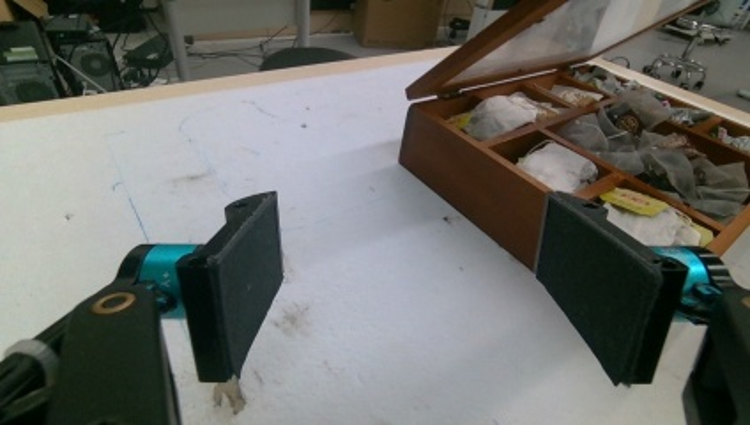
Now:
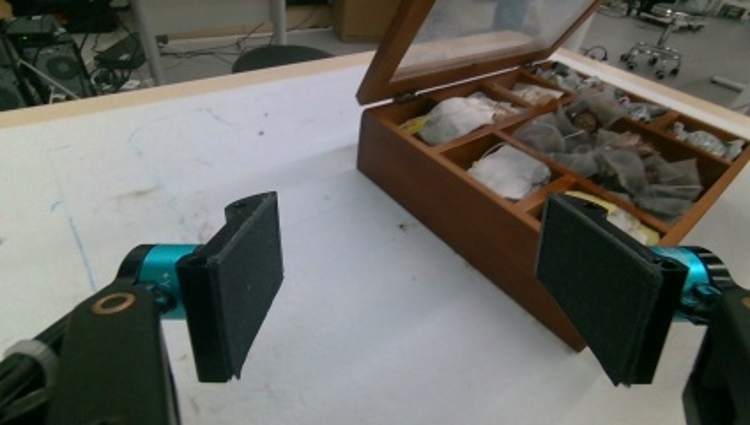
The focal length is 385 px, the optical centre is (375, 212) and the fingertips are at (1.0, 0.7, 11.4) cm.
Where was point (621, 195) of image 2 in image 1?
[670, 194]
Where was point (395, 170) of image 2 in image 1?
[440, 164]
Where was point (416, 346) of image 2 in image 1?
[466, 332]
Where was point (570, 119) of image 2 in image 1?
[612, 120]
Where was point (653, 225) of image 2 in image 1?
[707, 224]
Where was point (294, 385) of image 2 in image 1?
[352, 363]
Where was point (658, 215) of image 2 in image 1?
[709, 214]
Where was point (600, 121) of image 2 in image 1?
[643, 123]
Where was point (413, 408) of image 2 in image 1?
[467, 390]
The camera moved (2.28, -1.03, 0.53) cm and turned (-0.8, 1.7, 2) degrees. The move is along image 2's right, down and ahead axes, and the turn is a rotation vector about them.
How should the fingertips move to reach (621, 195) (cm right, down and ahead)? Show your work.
Same point in image 1: (670, 194)
Lens distortion: small
Corrected for the turn = (670, 194) rotated by (0.8, -1.7, -2) degrees = (652, 179)
Parallax in x = 652 − 621 = 31 px
Pixels from centre = 652 − 375 = 277 px
Depth = (focal length × move right − pixels from centre × move ahead) / parallax = (385 × 2.28 − 277 × 0.53) / 31 = (877.8 − 146.81) / 31 = 730.99 / 31 = 23.6 cm
Right of the camera = (x − centre x) × depth / focal length = (621 − 375) × 23.6 / 385 = 15.1 cm
Down from the camera = (y − centre y) × depth / focal length = (195 − 212) × 23.6 / 385 = -1.0 cm
From the fingertips = (right, down, depth) − fingertips = (15.1, -1.0, 23.6) − (1.0, 0.7, 11.4) = (14.1, -1.7, 12.2) cm
Between the fingers? no
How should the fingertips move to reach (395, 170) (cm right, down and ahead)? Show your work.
Same point in image 1: (440, 164)
Lens distortion: small
Corrected for the turn = (440, 164) rotated by (0.8, -1.7, -2) degrees = (427, 157)
Parallax in x = 427 − 395 = 32 px
Pixels from centre = 427 − 375 = 52 px
Depth = (focal length × move right − pixels from centre × move ahead) / parallax = (385 × 2.28 − 52 × 0.53) / 32 = (877.8 − 27.56) / 32 = 850.24 / 32 = 26.6 cm
Right of the camera = (x − centre x) × depth / focal length = (395 − 375) × 26.6 / 385 = 1.4 cm
Down from the camera = (y − centre y) × depth / focal length = (170 − 212) × 26.6 / 385 = -2.9 cm
From the fingertips = (right, down, depth) − fingertips = (1.4, -2.9, 26.6) − (1.0, 0.7, 11.4) = (0.4, -3.6, 15.2) cm
Between the fingers? no
